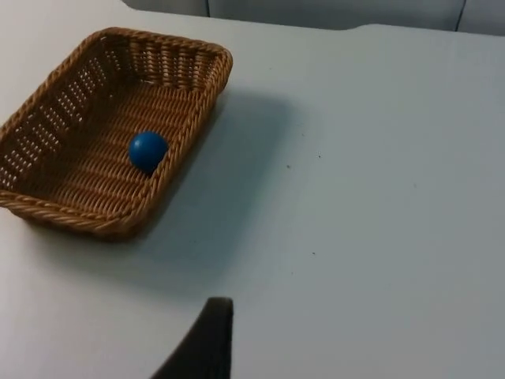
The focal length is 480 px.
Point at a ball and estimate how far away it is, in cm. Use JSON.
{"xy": [147, 149], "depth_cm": 48.1}
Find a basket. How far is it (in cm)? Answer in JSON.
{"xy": [129, 82], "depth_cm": 61.0}
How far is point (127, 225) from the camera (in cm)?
41.0
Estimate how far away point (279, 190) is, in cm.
49.3
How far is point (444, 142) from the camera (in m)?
0.53
